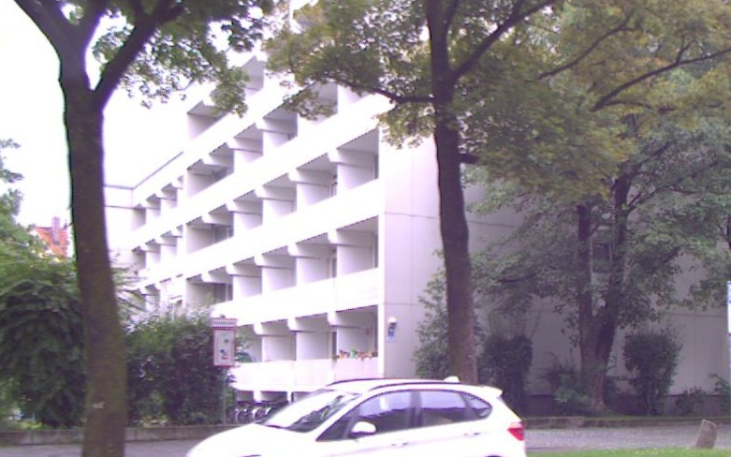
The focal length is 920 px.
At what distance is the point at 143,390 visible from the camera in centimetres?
2046

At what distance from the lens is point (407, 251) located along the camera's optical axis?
28.2 meters

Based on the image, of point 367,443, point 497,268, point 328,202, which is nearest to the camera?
point 367,443

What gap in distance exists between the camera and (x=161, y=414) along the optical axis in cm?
1999

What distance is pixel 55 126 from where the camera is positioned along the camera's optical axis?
42.6ft

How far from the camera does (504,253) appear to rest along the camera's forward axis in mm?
24701

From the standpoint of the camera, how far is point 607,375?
28114 mm

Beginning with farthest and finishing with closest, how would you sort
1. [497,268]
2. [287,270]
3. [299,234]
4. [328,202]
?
[287,270] > [299,234] > [328,202] > [497,268]

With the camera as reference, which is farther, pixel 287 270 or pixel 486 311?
pixel 287 270

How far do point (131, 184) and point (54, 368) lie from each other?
4362 cm

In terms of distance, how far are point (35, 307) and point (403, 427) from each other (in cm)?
1097

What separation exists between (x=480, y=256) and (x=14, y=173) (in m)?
33.6

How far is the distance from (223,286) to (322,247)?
450 inches

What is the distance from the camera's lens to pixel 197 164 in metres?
47.0

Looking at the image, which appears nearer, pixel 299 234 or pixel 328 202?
pixel 328 202

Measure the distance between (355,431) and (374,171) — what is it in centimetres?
2230

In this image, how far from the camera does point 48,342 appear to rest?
18.6 meters

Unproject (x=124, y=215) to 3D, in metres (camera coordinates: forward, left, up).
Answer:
(61.95, 15.75, 0.73)

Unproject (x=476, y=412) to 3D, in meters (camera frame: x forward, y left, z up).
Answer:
(11.12, -1.37, -2.17)

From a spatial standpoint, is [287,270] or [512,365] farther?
[287,270]

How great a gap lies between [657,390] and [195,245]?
23.5 metres

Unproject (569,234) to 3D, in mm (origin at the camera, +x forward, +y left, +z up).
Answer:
(25891, -5739, -159)

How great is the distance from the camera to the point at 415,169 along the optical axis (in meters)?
28.7
